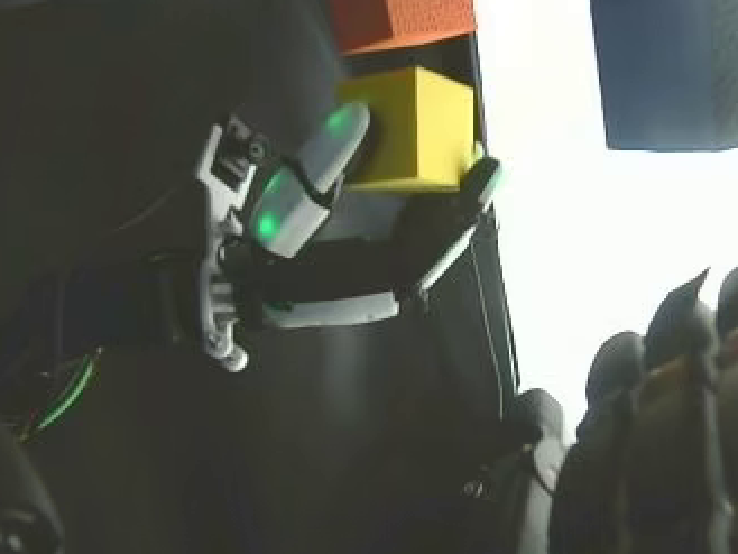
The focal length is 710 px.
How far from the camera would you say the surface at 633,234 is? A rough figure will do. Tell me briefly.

From the lens, the surface at 633,234 is about 47cm away.

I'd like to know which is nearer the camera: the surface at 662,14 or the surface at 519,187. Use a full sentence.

Looking at the surface at 662,14 and the surface at 519,187, the camera sits closer to the surface at 662,14.

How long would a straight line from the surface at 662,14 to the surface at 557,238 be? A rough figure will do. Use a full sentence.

The direct distance between the surface at 662,14 and the surface at 557,238 works out to 31cm.

